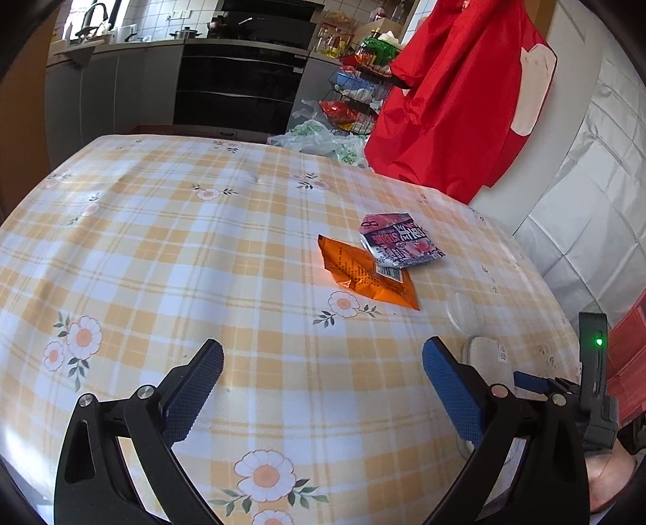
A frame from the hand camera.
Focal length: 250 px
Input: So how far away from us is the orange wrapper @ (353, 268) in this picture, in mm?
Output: 255 millimetres
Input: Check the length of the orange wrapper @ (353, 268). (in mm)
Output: 116 millimetres
